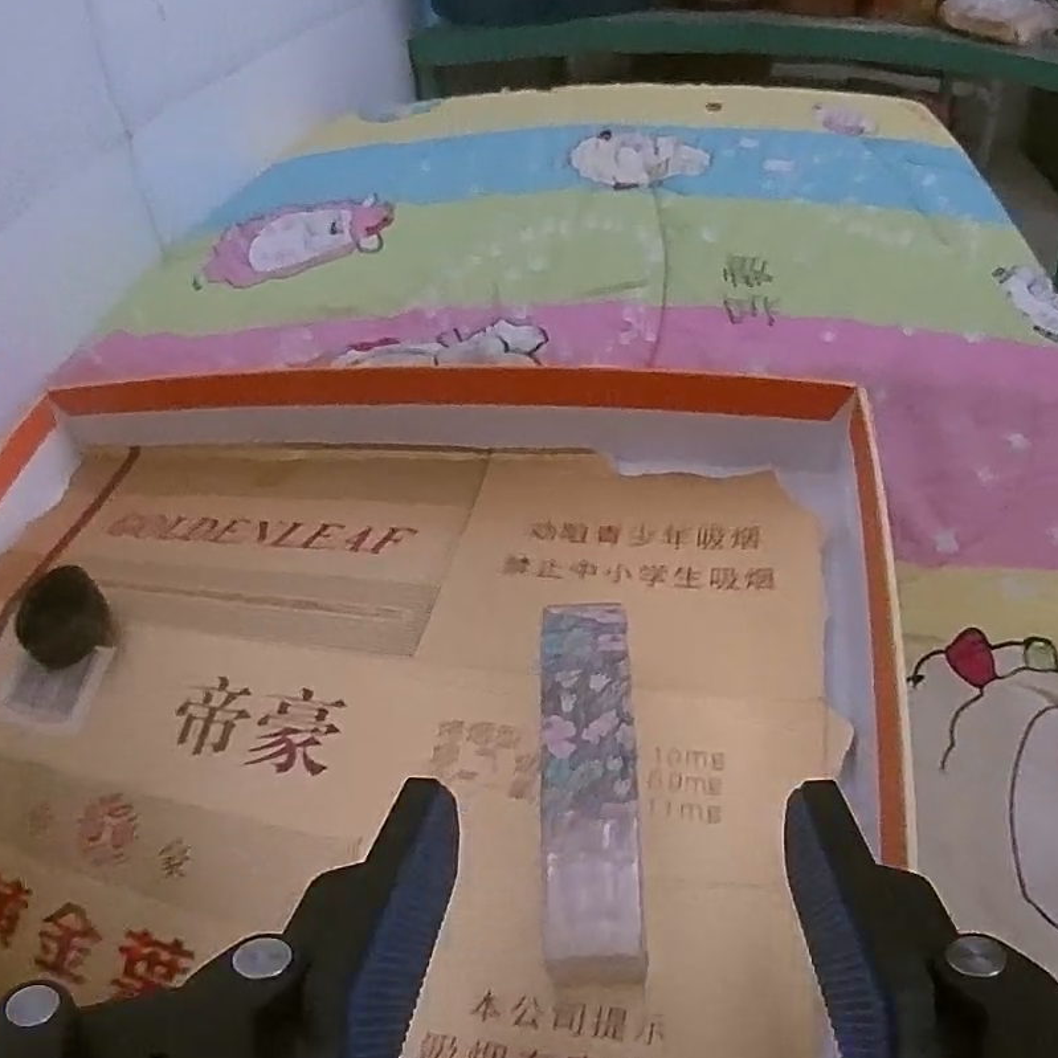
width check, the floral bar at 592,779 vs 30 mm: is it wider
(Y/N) N
